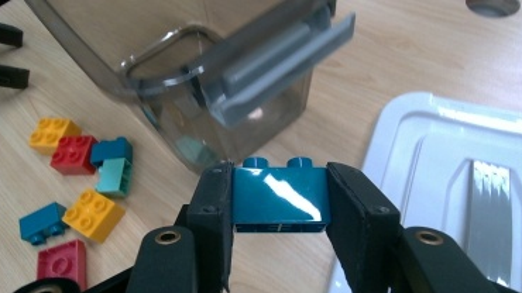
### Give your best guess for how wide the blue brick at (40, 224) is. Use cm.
2.3

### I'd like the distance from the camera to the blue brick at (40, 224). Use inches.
9.5

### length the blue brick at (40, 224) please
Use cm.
3.3

